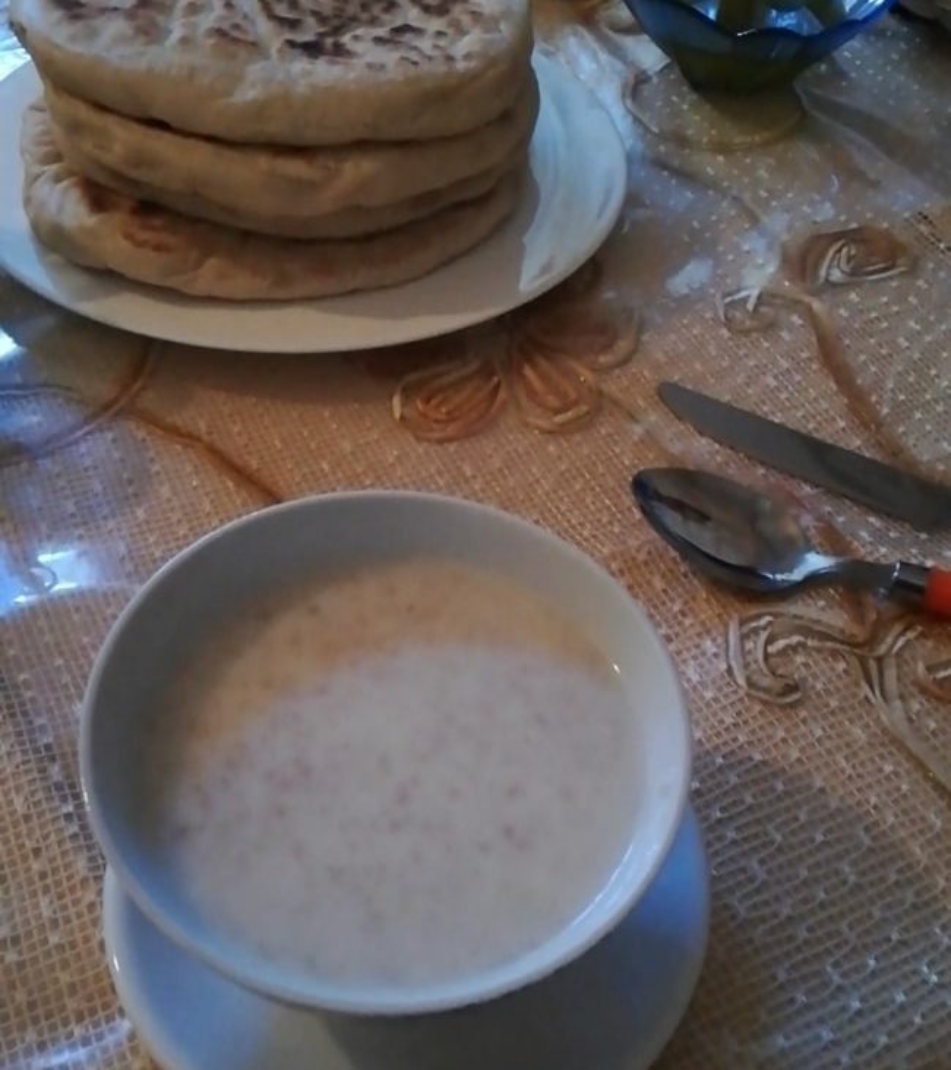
the round flatbread seen at (231, 251) depth value: 65.2cm
the white bowl seen at (335, 549) depth value: 49.9cm
the bowl rim seen at (413, 996) depth value: 42.2cm
the white bowl seen at (335, 549) breadth: 13.8cm
